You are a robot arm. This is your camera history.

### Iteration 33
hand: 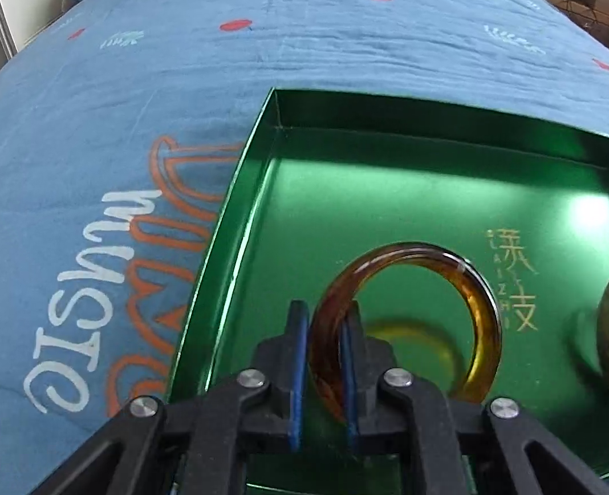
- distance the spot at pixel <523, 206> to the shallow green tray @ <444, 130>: 0.072 m.
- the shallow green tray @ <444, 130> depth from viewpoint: 0.211 m.
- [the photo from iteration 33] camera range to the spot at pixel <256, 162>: 0.194 m.
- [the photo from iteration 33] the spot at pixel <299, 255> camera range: 0.175 m.

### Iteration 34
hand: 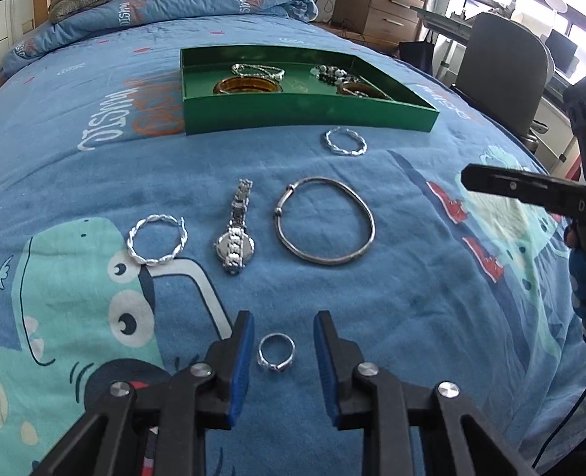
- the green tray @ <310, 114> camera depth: 0.238 m.

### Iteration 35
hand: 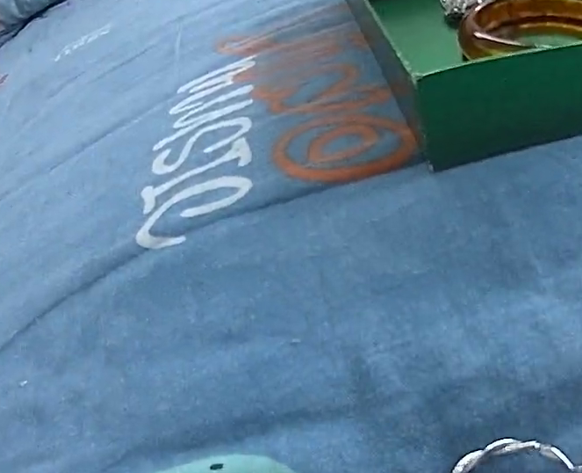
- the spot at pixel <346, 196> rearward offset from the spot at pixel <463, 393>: 0.059 m.
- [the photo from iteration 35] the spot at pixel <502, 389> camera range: 0.114 m.

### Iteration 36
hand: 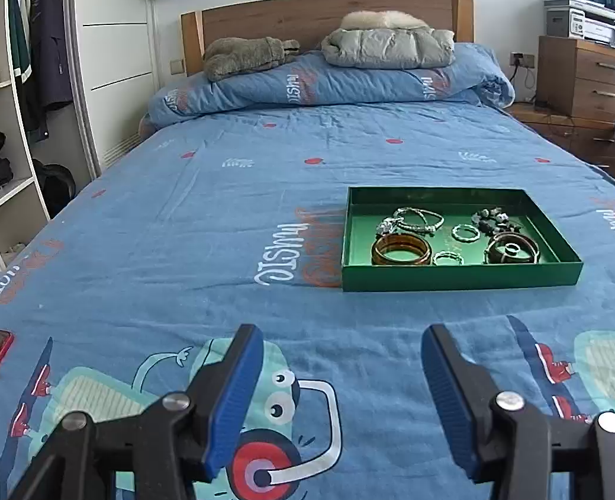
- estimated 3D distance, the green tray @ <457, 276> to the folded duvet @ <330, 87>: 1.157 m.
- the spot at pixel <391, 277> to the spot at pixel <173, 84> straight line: 1.455 m.
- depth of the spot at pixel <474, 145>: 0.854 m.
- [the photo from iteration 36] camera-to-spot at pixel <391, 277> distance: 0.389 m.
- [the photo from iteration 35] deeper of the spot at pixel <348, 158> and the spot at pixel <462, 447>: The spot at pixel <348, 158>.
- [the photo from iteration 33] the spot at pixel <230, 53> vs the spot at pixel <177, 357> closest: The spot at pixel <177, 357>.
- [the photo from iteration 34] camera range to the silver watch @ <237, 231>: 0.162 m.
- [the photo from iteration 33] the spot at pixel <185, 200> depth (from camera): 0.201 m.
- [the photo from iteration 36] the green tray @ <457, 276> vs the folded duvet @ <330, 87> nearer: The green tray.
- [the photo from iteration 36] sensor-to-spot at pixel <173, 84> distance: 1.423 m.
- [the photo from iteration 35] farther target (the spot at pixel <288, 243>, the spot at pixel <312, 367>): The spot at pixel <288, 243>.
